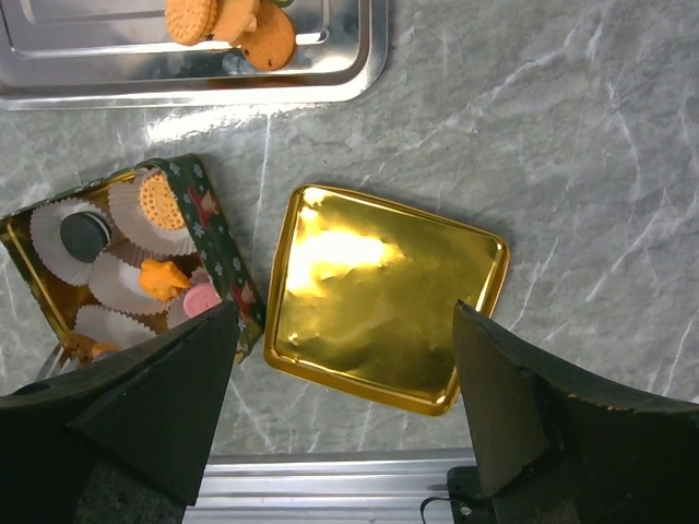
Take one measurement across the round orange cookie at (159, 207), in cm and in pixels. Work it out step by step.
Physical span ≈ 4.3 cm
Opposite edges: (147, 179), (169, 229)
Span in pixels = √((169 - 147)² + (229 - 179)²) = 55 px
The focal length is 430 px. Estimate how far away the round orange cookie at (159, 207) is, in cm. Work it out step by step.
Depth = focal length · physical span / span in pixels = 430 · 4.3 / 55 = 33.6 cm
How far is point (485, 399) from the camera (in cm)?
10.8
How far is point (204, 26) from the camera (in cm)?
28.8
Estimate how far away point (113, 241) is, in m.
0.36
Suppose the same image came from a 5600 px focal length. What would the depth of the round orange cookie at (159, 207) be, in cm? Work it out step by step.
Depth = focal length · physical span / span in pixels = 5600 · 4.3 / 55 = 437.8 cm
